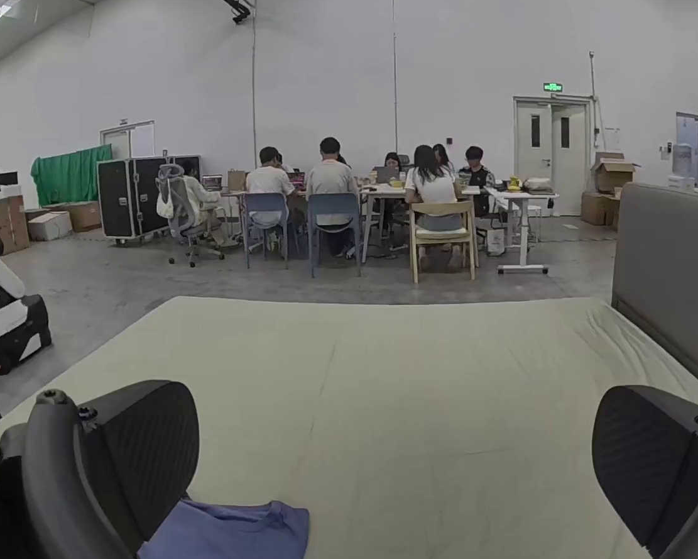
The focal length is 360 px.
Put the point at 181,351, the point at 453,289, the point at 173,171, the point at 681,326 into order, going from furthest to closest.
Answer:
the point at 173,171, the point at 453,289, the point at 181,351, the point at 681,326

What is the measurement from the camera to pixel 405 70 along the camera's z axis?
5.127m

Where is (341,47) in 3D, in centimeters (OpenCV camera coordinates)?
(-23.3, -387.4, 515.8)

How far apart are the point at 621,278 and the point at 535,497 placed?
102.5 centimetres

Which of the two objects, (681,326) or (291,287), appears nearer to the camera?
(681,326)

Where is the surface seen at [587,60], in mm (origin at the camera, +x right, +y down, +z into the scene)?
(4185, -3770, 4486)

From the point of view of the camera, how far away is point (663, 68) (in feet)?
13.616

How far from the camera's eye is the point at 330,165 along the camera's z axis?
10.396ft

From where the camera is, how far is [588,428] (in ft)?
2.208

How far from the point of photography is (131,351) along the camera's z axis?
115.7 centimetres

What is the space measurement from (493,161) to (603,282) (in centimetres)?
344.0

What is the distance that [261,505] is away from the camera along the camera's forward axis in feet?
2.014

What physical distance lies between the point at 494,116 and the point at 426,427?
5765mm

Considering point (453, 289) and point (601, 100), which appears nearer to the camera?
point (453, 289)

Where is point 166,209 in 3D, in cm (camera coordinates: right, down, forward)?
(-199.3, -67.4, 353.5)

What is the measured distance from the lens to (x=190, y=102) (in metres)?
5.878

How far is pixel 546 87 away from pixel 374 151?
3266mm

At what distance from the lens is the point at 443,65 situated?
16.402ft

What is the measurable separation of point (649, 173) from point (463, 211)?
5.397m

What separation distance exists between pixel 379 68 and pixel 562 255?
13.675 ft

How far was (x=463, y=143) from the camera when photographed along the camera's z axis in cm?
539.7

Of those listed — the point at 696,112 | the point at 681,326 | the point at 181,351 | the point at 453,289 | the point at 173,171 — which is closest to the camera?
the point at 681,326

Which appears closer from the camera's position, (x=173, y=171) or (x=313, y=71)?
(x=173, y=171)
